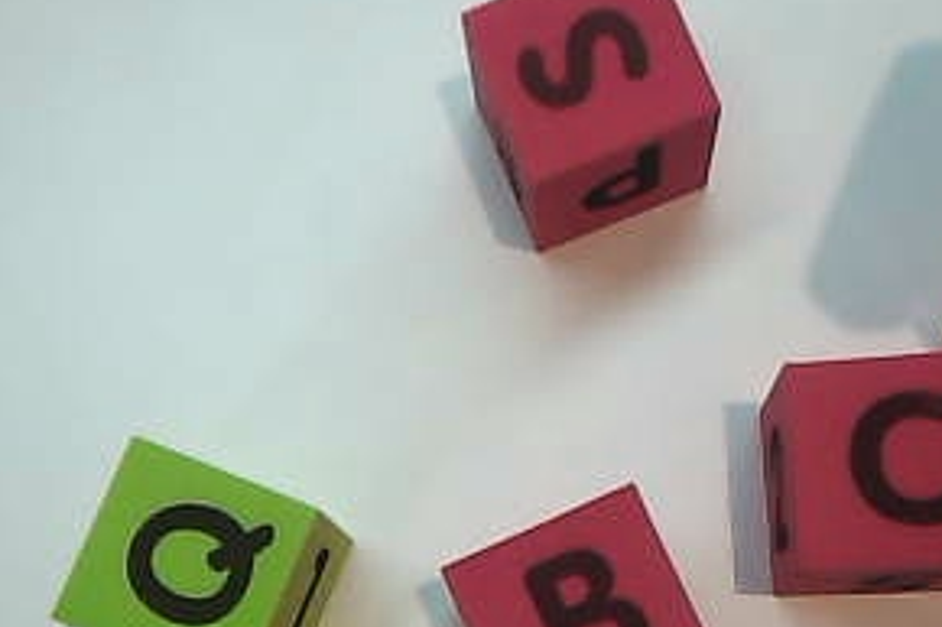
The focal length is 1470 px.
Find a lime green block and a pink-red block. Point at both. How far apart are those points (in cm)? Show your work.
Lime green block: pixel (203, 573), depth ≈ 35.5 cm
Pink-red block: pixel (592, 86), depth ≈ 36.3 cm
Offset in the image plane ≈ 15.3 cm
Depth offset = 36.3 − 35.5 = 0.8 cm
Distance = √(offset in the image plane² + depth offset²) = √(15.3² + 0.8²) = 15.3 cm
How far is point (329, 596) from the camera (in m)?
0.399
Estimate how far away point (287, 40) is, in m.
0.433
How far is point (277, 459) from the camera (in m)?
0.409
